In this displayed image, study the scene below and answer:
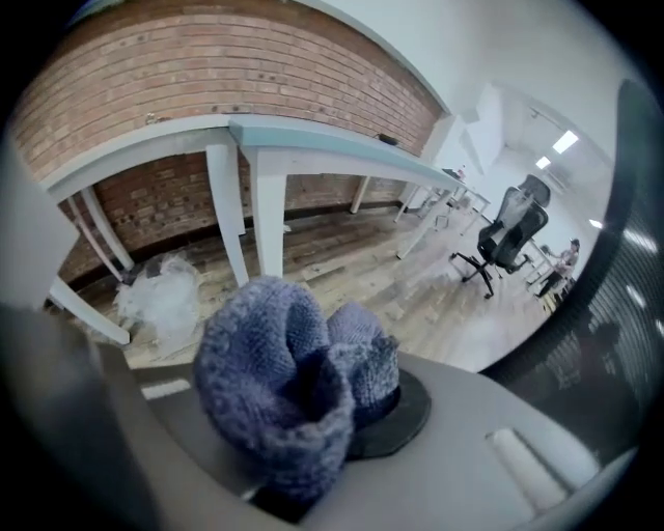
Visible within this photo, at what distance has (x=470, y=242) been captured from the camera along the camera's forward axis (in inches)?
89.43

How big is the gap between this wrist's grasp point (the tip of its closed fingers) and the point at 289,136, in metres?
0.246

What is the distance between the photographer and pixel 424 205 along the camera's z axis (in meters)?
2.256

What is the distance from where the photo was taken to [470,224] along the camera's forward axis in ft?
8.233

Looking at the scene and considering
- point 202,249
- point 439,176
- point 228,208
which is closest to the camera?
point 228,208

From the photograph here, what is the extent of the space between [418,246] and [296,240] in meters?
1.273

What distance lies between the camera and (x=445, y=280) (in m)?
1.316

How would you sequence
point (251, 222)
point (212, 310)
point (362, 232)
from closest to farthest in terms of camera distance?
point (212, 310)
point (251, 222)
point (362, 232)

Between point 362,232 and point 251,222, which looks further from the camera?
point 362,232

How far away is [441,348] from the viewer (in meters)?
0.831

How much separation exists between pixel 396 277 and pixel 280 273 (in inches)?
38.18

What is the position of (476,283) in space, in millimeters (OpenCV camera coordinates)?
(1656, 225, 1452)

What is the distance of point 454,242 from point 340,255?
1.964m

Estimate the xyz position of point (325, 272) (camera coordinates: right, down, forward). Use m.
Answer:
(-0.061, 0.051, 1.019)

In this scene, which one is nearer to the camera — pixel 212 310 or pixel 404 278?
pixel 212 310

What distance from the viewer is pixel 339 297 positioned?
3.021 feet

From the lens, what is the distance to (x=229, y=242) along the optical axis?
1.544 ft

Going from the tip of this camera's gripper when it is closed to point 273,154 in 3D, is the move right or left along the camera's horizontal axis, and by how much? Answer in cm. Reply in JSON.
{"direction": "left", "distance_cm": 8.5}

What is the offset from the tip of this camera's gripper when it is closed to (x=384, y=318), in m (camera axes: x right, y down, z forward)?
(0.307, 0.276, 0.786)

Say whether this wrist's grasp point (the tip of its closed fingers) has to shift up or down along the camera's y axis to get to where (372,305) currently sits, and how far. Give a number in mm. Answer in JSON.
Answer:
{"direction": "down", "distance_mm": 202}

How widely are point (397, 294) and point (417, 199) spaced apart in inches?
65.02

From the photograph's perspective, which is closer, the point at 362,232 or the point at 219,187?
the point at 219,187

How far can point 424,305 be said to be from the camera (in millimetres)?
1043

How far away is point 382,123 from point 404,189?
110.2cm

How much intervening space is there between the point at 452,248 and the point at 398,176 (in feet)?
6.529

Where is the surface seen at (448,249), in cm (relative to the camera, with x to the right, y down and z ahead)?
(147.3, -19.4, 176.1)

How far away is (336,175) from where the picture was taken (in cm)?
123.0
